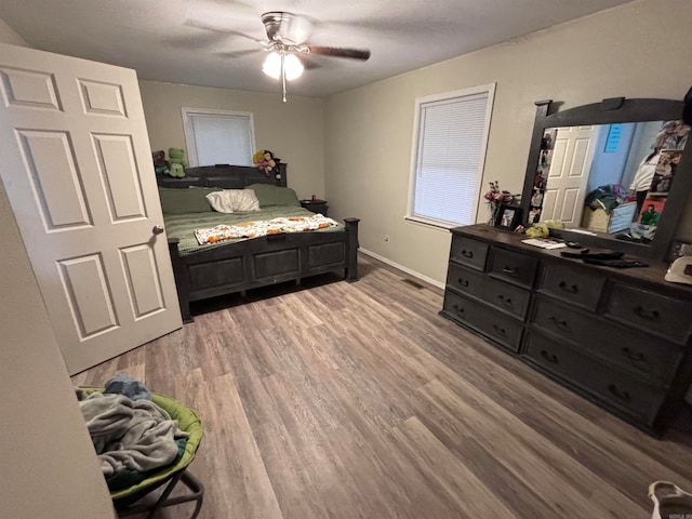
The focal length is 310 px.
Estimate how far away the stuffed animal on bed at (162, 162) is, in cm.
417.6
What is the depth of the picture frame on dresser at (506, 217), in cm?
264.0
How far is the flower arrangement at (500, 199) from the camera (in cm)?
275.0
